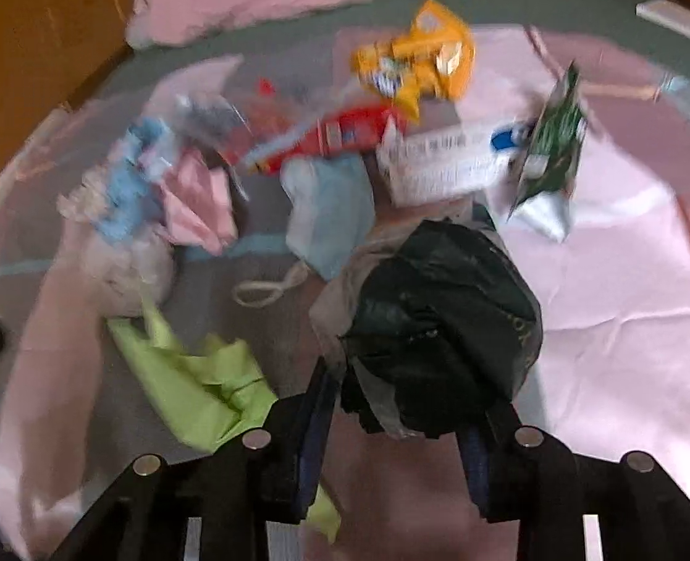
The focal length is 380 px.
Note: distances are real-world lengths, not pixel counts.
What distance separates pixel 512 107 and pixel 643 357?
24.7 cm

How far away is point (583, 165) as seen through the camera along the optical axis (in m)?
0.23

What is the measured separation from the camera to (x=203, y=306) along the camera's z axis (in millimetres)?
233

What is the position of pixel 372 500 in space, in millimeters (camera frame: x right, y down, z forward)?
(9, 100, 152)

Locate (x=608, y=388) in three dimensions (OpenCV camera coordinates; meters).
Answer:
(0.133, 0.057, 0.155)

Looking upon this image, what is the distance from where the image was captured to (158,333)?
0.15m

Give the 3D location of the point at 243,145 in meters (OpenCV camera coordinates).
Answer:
(-0.061, -0.078, 0.207)

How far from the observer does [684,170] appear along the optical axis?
22.5cm

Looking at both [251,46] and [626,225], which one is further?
[251,46]

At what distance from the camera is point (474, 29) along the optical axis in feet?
1.43

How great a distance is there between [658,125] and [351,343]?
1.293ft

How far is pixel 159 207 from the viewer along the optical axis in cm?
21.9

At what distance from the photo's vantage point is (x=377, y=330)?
87 millimetres

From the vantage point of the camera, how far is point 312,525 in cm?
14.8

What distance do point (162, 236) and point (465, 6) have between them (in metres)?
0.64

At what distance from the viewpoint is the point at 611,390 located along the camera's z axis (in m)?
0.15

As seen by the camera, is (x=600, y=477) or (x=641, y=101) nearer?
(x=600, y=477)

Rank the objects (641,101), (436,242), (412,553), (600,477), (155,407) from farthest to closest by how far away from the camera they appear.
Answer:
(641,101) → (155,407) → (412,553) → (436,242) → (600,477)

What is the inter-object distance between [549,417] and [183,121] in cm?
26.4

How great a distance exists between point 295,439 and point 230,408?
0.09 meters

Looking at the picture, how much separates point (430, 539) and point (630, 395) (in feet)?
0.41

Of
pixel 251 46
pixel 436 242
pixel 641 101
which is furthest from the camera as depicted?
pixel 251 46
